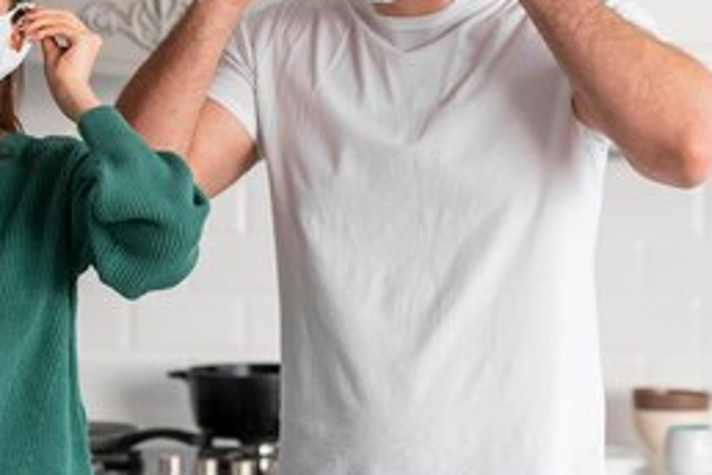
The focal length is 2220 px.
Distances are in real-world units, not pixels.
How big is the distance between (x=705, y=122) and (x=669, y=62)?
72 mm

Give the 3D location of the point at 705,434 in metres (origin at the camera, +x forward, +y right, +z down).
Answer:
(3.51, 0.54, 0.31)

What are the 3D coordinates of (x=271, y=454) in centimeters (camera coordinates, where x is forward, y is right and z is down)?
(339, -13, 33)

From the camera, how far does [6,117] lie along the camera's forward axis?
7.76ft

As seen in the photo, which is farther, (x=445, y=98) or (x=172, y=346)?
(x=172, y=346)

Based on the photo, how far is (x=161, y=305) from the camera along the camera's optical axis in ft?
12.8

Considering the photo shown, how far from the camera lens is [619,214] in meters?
3.95

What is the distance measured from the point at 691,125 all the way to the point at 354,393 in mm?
434

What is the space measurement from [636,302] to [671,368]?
5.2 inches

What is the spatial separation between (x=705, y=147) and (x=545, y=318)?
24 centimetres

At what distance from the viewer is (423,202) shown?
230 cm

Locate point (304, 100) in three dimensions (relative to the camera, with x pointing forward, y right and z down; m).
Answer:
(2.38, -0.05, -0.15)

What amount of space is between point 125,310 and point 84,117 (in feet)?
5.53

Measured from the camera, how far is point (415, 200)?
90.5 inches

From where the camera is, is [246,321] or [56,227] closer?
[56,227]

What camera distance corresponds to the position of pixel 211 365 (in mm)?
3839

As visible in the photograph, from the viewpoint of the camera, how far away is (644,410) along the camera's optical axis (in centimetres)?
373

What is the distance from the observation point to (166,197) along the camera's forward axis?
7.13 feet

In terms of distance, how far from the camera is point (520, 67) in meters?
2.35

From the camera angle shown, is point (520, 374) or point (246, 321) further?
point (246, 321)

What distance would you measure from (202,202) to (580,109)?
401 millimetres
